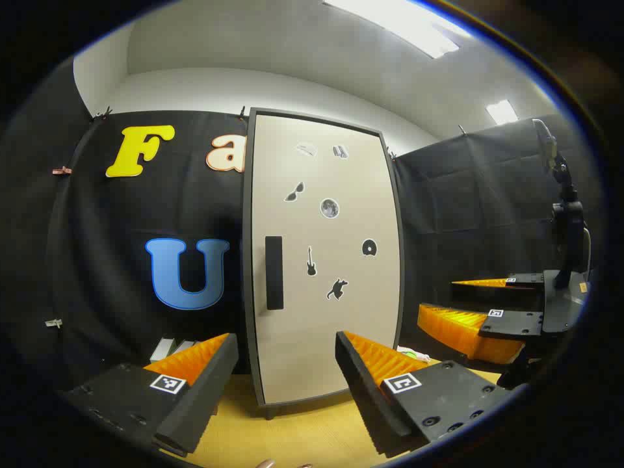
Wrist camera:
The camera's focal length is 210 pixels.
Say the depth of the black vertical handle located at (x=275, y=272).
1. 36.5 centimetres
2. 53.5 centimetres
3. 24.9 centimetres
4. 17.0 centimetres
1. 36.5 centimetres
Along the viewing direction, how far away is the tall beige cabinet located at (x=326, y=260)?
1. 30.1 centimetres
2. 43.1 centimetres
2. 43.1 centimetres
What distance is there between the tall beige cabinet located at (x=326, y=260) and the point at (x=381, y=356)?
1. 32.9 centimetres
2. 60.6 centimetres
1. 32.9 centimetres
How much farther from the viewer is the point at (x=416, y=162) than the point at (x=376, y=322)?
1. 487.6 centimetres
2. 148.0 centimetres
3. 268.7 centimetres
4. 81.6 centimetres
4. 81.6 centimetres
